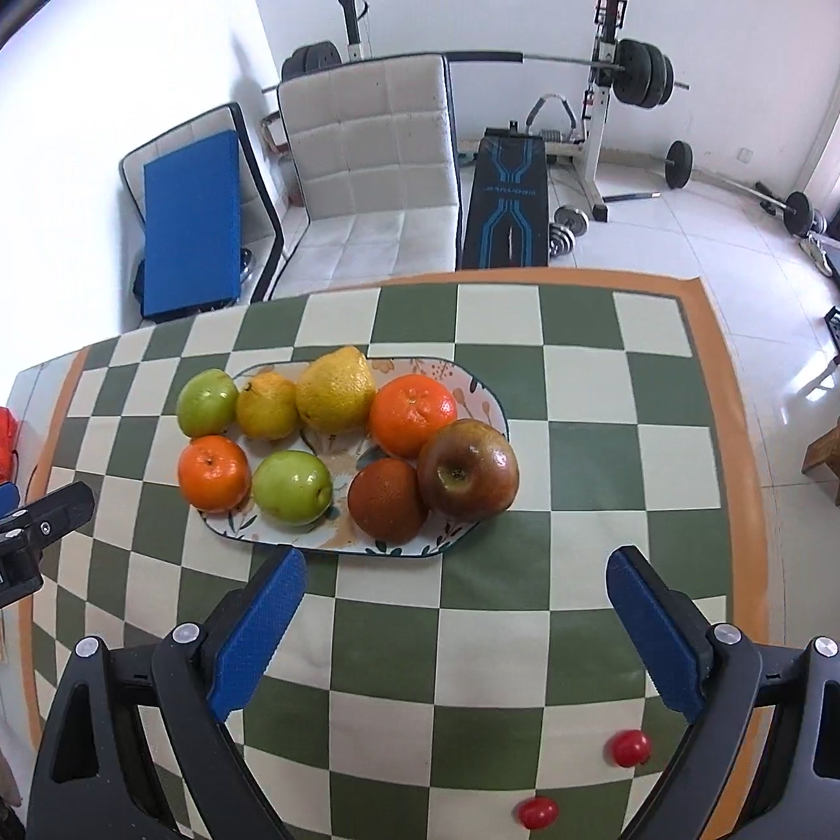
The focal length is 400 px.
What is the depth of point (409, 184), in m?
0.815
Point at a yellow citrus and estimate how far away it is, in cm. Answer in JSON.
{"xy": [267, 406], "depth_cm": 27.6}
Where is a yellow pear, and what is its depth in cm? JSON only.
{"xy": [336, 389], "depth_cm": 26.9}
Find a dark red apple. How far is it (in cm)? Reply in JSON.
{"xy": [468, 468], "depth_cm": 22.2}
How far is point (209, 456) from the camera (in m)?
0.261
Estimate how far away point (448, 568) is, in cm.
27.9
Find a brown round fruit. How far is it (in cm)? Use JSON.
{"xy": [388, 499], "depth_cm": 24.3}
